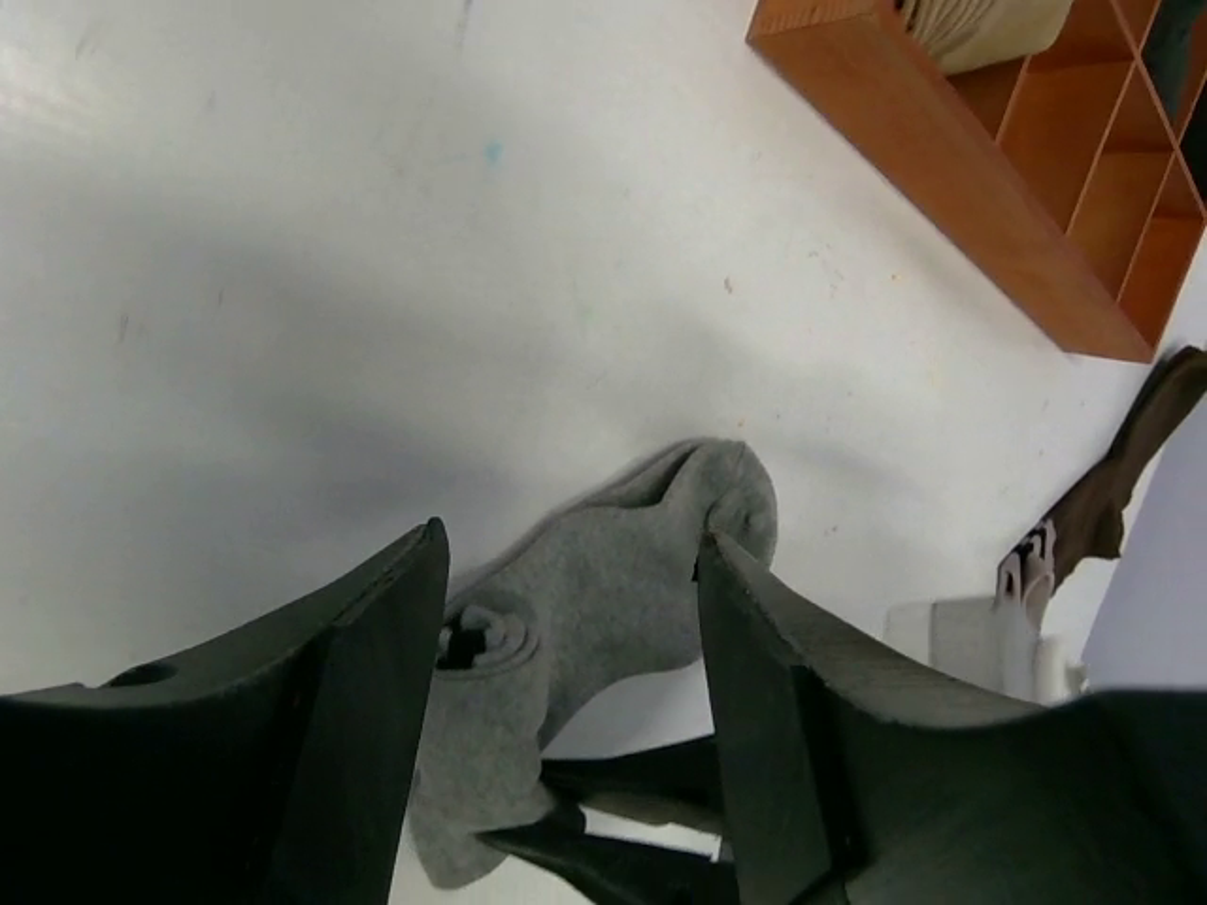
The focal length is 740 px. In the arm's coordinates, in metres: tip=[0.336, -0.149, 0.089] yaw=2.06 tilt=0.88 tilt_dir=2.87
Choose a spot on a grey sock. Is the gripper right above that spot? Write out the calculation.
Grey sock: pixel (589, 608)
Going straight down, the gripper lands at: (401, 455)
Gap right in the picture ≈ 0.059 m
Gap up in the picture ≈ -0.063 m
Picture right, in the arm's axes = (cos(yaw), sin(yaw)) = (cos(2.06), sin(2.06)) = (-0.470, 0.883)
Picture up, in the arm's axes = (-sin(yaw), cos(yaw)) = (-0.883, -0.470)
Move = gap right × picture right + gap up × picture up = 0.059 × (-0.470, 0.883) + (-0.063) × (-0.883, -0.470) = (0.028, 0.082) m
Target = tip + move = (0.336, -0.149) + (0.028, 0.082) = (0.364, -0.067) m
Length of the move = √(0.028² + 0.082²) = 0.087 m
Lined up (within 0.02 m)? 0.087 ≥ 0.02, so no
